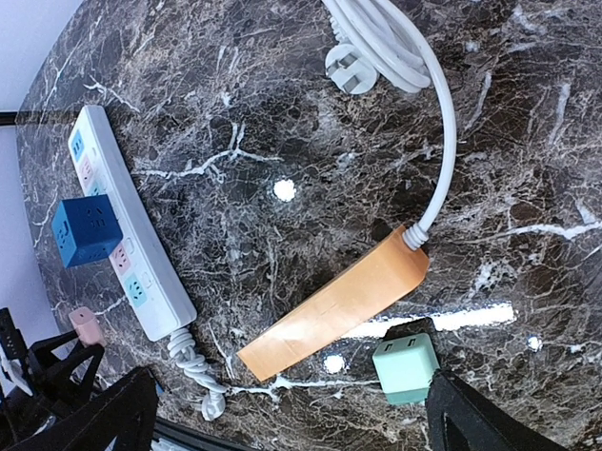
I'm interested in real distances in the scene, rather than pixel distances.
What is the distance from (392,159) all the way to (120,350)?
49.9 cm

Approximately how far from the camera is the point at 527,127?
162 mm

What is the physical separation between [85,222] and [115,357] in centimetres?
30.6

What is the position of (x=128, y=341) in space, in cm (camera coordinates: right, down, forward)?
(-26.3, 17.7, 42.9)

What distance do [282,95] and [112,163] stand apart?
225 mm

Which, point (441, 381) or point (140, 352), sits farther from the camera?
point (140, 352)

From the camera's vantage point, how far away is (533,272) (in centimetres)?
17.4

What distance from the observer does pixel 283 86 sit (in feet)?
0.772

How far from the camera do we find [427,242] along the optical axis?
0.207 m

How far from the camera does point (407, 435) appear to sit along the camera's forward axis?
0.776ft

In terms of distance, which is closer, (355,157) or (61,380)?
(355,157)

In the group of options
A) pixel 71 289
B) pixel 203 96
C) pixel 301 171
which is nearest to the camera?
pixel 301 171

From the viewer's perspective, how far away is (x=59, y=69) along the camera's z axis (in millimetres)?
422

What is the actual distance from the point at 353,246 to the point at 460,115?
117 millimetres

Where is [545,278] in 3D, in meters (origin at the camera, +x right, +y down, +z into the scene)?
(0.160, 0.034, 0.171)

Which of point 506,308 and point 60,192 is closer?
point 506,308

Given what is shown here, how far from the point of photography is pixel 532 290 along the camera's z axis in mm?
176

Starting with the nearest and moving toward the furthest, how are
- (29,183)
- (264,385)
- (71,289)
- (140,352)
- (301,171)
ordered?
1. (301,171)
2. (264,385)
3. (140,352)
4. (71,289)
5. (29,183)

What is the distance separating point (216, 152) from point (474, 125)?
0.208 metres

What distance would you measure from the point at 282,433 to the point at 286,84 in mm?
343

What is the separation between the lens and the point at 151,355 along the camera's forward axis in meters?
0.400

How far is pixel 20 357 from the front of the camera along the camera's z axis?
239 mm

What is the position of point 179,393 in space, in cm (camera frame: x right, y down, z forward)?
(-16.6, 23.1, 38.7)
